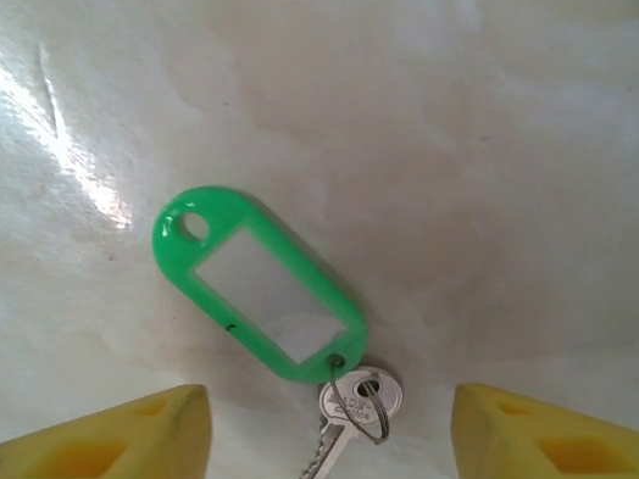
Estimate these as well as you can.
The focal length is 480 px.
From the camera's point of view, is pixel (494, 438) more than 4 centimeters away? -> Yes.
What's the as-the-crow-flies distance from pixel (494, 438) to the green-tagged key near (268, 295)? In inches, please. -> 1.9 inches.
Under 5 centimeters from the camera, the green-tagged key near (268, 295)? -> No.
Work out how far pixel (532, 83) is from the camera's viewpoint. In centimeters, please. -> 7.8 centimeters.
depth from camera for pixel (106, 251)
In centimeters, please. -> 9.1 centimeters.
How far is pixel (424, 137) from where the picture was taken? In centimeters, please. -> 8.2 centimeters.
